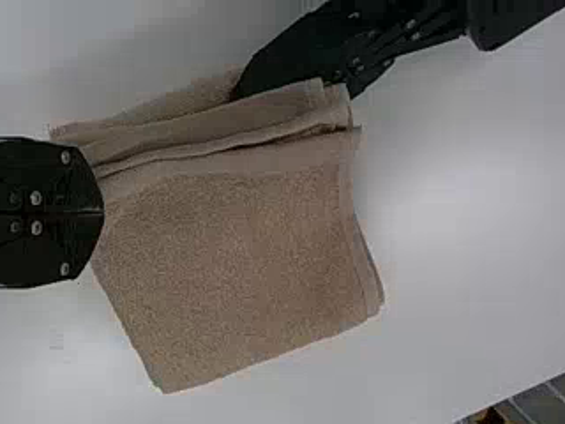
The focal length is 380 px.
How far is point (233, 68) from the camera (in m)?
0.233
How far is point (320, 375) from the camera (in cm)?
36.8
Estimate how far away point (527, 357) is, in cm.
42.5
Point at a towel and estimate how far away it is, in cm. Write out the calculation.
Pixel: (232, 264)
Edge pixels: (190, 85), (274, 355)
Size in pixels = sqrt((274 - 190)^2 + (355 - 85)^2) = 283 px
Actual size: about 19.4 cm
Distance = focal length * actual size / size in pixels = 380 * 19.4 / 283 = 26.0 cm
